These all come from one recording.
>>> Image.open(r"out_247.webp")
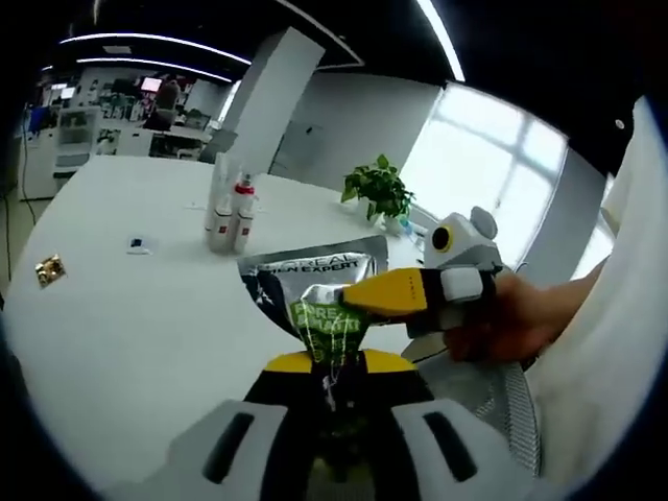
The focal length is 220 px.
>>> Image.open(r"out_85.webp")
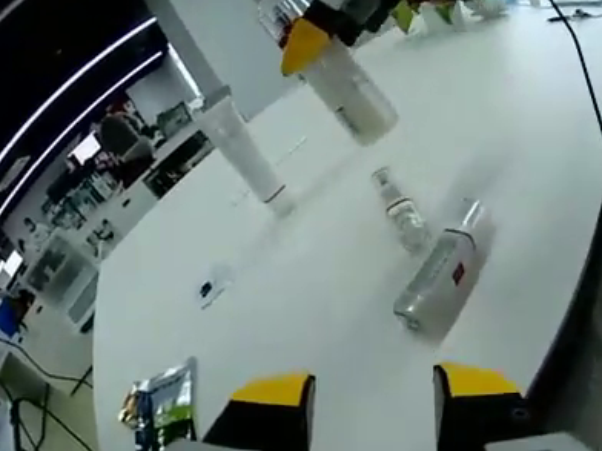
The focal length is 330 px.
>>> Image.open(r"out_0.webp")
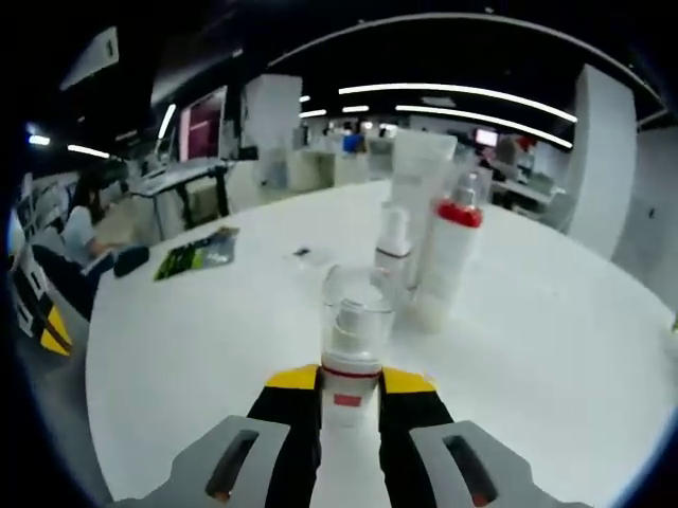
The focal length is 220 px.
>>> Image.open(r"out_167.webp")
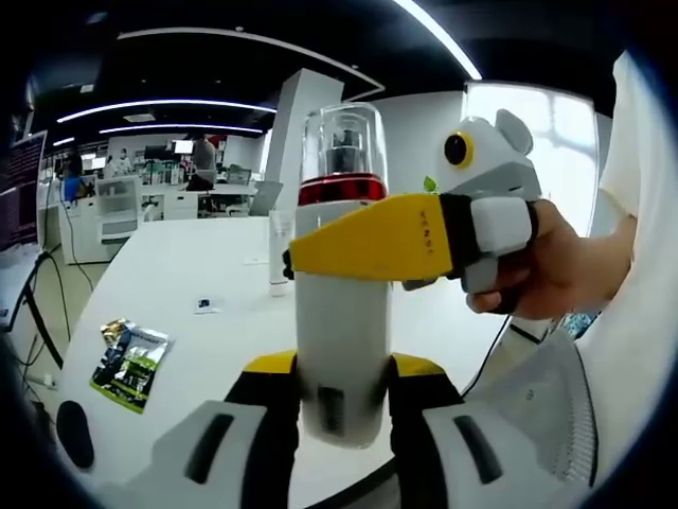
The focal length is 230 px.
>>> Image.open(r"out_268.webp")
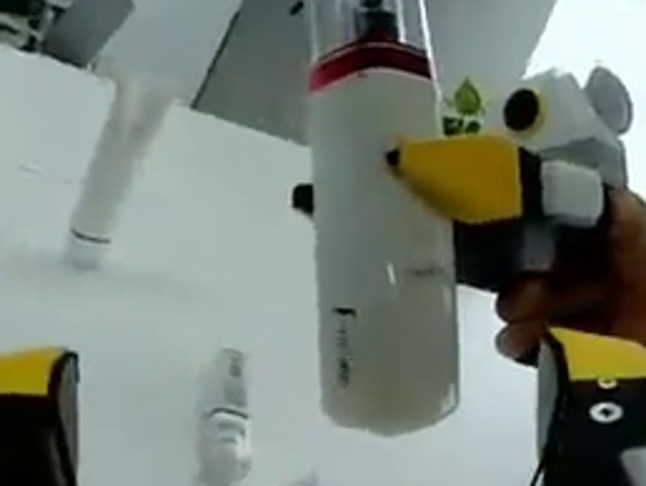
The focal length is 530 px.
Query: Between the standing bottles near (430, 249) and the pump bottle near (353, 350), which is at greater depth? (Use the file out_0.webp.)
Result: the standing bottles
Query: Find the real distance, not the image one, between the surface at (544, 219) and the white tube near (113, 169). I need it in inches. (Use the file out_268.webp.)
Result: 13.9 in
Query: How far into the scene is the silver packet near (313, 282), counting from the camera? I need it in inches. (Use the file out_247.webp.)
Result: 5.1 in
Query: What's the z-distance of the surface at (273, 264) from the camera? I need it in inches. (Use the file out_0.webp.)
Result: 12.6 in
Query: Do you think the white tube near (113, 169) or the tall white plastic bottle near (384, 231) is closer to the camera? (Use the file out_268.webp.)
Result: the tall white plastic bottle
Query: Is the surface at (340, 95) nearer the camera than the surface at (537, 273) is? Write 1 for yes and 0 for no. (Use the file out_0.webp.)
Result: 0
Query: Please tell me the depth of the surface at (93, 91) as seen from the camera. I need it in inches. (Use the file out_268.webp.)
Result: 38.6 in
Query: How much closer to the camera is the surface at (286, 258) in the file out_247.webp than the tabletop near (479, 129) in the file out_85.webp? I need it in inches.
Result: 8.8 in
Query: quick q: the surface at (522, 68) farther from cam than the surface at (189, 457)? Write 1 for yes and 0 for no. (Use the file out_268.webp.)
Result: 1
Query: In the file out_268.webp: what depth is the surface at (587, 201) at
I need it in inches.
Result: 7.1 in
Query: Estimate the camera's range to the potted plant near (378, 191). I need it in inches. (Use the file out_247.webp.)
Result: 41.4 in
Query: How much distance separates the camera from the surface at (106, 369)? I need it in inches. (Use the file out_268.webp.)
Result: 14.1 in
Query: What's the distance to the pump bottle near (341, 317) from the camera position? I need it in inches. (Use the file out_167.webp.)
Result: 3.1 in
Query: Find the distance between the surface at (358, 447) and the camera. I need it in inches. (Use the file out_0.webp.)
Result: 4.7 in
